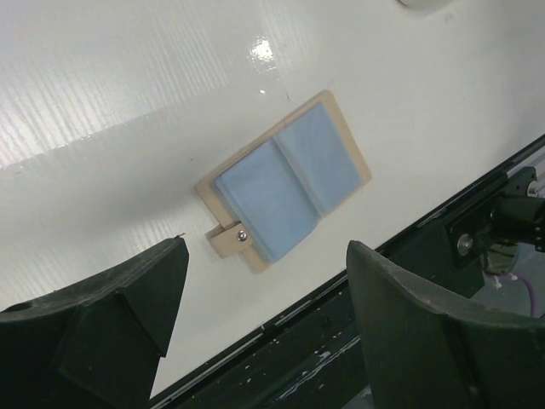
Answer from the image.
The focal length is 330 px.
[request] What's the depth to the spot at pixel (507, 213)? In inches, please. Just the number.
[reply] 17.0
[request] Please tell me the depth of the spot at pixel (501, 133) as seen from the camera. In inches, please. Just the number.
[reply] 17.8
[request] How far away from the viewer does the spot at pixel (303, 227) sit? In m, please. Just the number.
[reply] 0.317
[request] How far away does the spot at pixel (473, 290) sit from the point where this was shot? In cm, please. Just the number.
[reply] 47.0
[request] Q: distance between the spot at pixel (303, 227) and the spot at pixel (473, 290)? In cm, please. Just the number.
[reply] 31.4
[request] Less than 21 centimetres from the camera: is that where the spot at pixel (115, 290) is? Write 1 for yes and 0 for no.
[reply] 1
